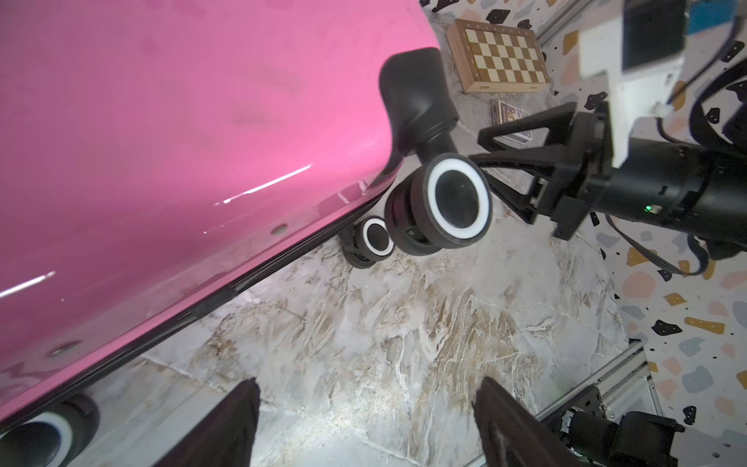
The gap from the gripper tips to the wheel at (449,195) is around 0.112 meters.
